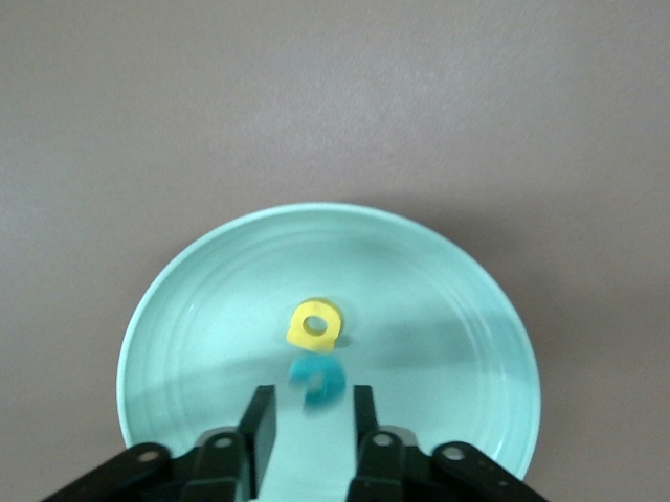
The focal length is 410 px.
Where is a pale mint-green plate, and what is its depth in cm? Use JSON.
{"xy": [433, 335], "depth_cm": 19.7}
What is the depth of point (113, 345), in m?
0.216
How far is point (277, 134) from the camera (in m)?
0.191
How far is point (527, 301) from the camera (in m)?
0.199
